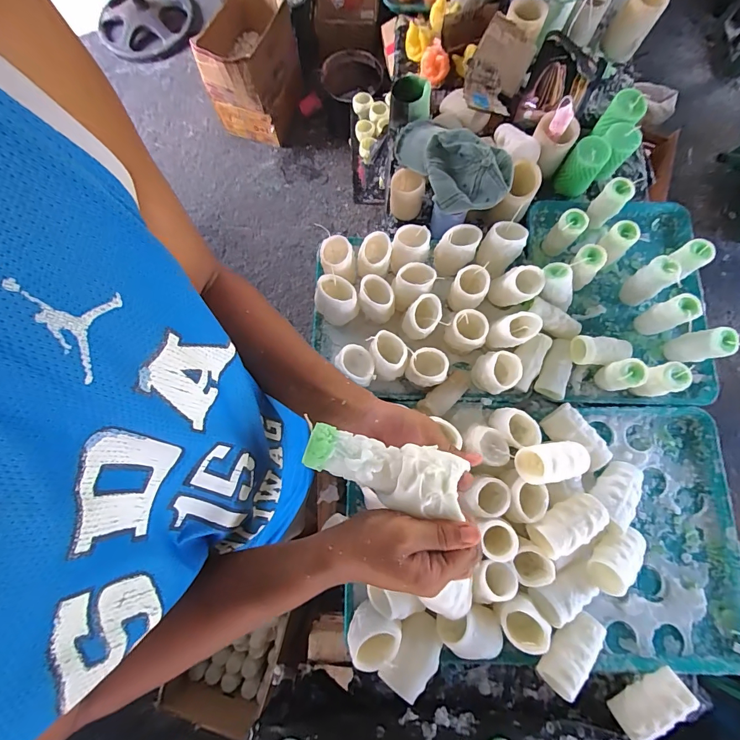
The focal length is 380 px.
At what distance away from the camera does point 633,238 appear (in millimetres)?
707

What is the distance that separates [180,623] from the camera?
0.322 metres

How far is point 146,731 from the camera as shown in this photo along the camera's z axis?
1187mm

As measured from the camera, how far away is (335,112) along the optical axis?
150.7 cm

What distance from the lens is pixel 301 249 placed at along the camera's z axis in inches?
60.44

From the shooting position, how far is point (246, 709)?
1.085 m

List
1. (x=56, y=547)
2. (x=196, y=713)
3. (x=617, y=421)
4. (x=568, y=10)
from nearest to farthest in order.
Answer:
(x=56, y=547) → (x=617, y=421) → (x=568, y=10) → (x=196, y=713)

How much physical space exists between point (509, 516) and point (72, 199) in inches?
26.49

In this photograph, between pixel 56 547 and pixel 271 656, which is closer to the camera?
pixel 56 547

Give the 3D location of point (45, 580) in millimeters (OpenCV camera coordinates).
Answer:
(-176, 115, 207)

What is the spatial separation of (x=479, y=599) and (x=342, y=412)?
0.426m

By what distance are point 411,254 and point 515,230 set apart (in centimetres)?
19.9

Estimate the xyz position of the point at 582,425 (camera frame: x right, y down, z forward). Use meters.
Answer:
(0.382, 0.100, 0.687)

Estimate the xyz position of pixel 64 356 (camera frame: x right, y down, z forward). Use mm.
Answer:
(-159, -7, 199)

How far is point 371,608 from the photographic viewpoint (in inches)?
24.41

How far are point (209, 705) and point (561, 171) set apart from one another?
1.599 metres

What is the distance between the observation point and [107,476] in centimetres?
24.8

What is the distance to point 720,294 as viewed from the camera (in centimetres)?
151.8

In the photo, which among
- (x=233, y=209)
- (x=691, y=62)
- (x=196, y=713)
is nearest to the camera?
(x=196, y=713)

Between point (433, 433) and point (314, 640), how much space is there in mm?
871

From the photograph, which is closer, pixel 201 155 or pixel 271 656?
pixel 271 656

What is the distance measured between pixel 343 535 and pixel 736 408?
5.752ft

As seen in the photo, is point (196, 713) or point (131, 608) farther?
point (196, 713)
